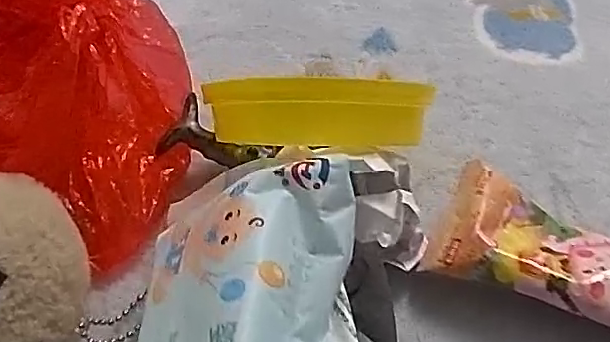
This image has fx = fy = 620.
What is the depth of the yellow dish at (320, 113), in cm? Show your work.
True size: about 7.0 cm
Edge pixels: (209, 111), (426, 115)
Size in the image = sqrt((426 - 209)^2 + (115 - 111)^2) = 217 px
Depth = focal length * true size / size in the image = 620 * 7.0 / 217 = 20.0 cm
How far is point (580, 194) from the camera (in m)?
0.204
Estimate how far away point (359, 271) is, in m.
0.168
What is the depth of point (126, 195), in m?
0.200
